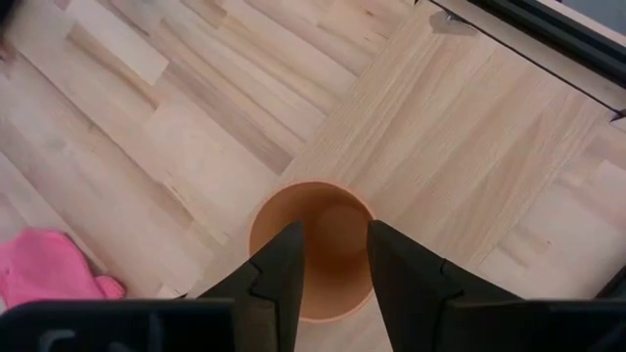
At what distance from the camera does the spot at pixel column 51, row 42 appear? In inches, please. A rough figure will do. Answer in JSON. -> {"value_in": 19}
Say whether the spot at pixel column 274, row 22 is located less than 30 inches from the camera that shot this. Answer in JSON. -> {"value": true}
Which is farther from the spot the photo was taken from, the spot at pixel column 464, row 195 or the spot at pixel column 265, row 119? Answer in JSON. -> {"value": "spot at pixel column 265, row 119"}
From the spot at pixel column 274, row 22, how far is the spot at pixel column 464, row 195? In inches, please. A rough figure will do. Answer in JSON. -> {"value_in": 12}
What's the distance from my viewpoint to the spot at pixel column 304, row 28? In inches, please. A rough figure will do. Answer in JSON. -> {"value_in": 15}
